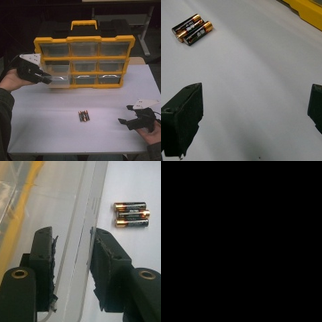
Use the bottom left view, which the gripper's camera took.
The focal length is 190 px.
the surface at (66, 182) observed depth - 34.1 cm
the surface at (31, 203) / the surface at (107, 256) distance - 26.5 cm
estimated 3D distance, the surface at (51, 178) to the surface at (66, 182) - 2.8 cm
